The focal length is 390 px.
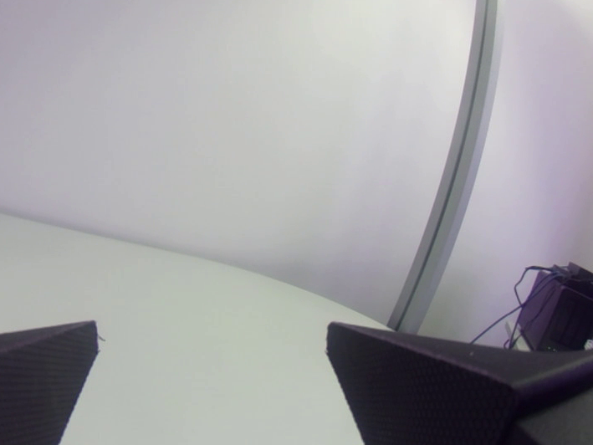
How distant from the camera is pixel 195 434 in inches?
11.73

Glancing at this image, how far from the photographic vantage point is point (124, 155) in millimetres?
693

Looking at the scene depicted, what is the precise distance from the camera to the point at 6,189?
2.026ft

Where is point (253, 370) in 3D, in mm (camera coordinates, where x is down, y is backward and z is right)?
(180, -442, -48)

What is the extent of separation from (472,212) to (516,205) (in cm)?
22.7

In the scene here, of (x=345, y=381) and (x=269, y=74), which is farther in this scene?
(x=269, y=74)

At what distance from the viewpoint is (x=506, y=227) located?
112.1 centimetres

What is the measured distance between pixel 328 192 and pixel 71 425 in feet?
2.333

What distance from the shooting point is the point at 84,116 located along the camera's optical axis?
2.117 feet

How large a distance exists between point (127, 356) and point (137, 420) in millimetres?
103

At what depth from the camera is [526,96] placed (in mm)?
1030

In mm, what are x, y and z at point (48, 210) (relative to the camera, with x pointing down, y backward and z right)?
(-28, -663, -498)

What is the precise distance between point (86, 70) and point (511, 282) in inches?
55.40

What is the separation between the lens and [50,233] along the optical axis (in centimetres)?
61.6

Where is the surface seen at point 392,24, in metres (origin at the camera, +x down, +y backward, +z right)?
(-0.468, -0.816, 0.252)

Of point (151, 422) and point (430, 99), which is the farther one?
point (430, 99)

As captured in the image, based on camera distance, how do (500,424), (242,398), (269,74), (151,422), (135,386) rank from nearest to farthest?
1. (500,424)
2. (151,422)
3. (135,386)
4. (242,398)
5. (269,74)

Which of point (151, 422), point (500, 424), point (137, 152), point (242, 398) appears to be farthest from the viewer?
point (137, 152)

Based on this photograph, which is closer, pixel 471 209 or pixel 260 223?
pixel 260 223

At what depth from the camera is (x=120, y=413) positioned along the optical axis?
284 millimetres

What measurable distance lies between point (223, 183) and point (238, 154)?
68 mm

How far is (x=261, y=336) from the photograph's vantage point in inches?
20.95

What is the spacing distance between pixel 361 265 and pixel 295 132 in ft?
1.204
